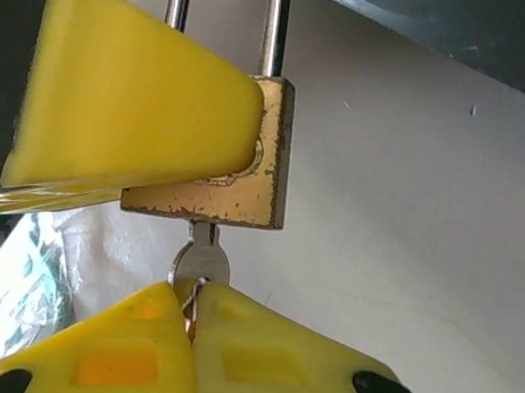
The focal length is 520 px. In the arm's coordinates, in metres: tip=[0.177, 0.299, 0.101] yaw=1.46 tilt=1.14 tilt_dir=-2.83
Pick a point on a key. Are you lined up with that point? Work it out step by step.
Key: pixel (199, 263)
Spot straight below the gripper: (398, 353)
Error right in the image ≈ 0.006 m (measured in the arm's xy plane; from this camera angle, the point appears left of the landing spot)
Error up in the image ≈ 0.008 m
Image right, in the arm's axes = (cos(yaw), sin(yaw)) = (cos(1.46), sin(1.46)) = (0.111, 0.994)
Image up, in the arm's axes = (-sin(yaw), cos(yaw)) = (-0.994, 0.111)
Move = error right × image right + error up × image up = 0.006 × (0.111, 0.994) + 0.008 × (-0.994, 0.111) = (-0.007, 0.007) m
Goal = tip + move = (0.177, 0.299) + (-0.007, 0.007) = (0.170, 0.306) m
Length of the move = √((-0.007)² + 0.007²) = 0.010 m
Lined up (within 0.02 m)? 0.010 < 0.02, so yes
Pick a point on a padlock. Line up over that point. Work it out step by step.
Padlock: pixel (263, 195)
Spot straight below the gripper: (398, 353)
Error right in the image ≈ 0.020 m (measured in the arm's xy plane; from this camera angle, the point appears left of the landing spot)
Error up in the image ≈ 0.016 m
Image right, in the arm's axes = (cos(yaw), sin(yaw)) = (cos(1.46), sin(1.46)) = (0.111, 0.994)
Image up, in the arm's axes = (-sin(yaw), cos(yaw)) = (-0.994, 0.111)
Move = error right × image right + error up × image up = 0.020 × (0.111, 0.994) + 0.016 × (-0.994, 0.111) = (-0.014, 0.022) m
Goal = tip + move = (0.177, 0.299) + (-0.014, 0.022) = (0.163, 0.321) m
Length of the move = √((-0.014)² + 0.022²) = 0.026 m
Lined up to begin with (within 0.02 m)? 0.026 ≥ 0.02, so no
